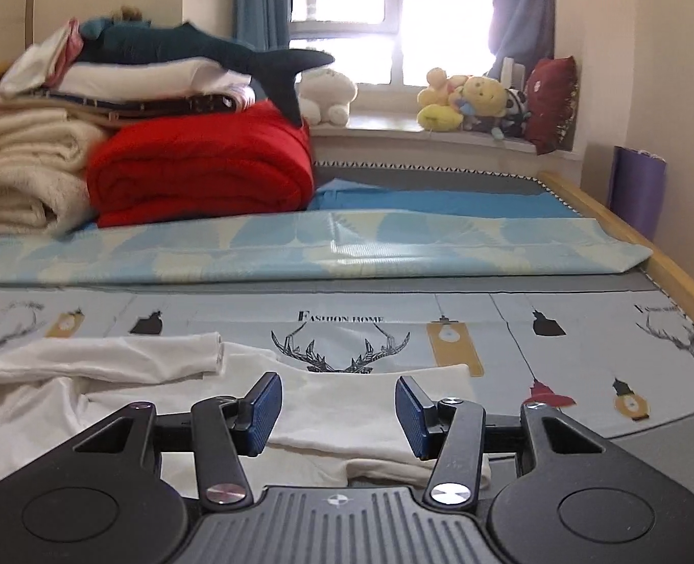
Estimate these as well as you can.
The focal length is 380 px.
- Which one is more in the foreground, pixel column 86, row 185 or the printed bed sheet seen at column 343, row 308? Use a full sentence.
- Between pixel column 86, row 185 and the printed bed sheet seen at column 343, row 308, the one more in the foreground is the printed bed sheet seen at column 343, row 308.
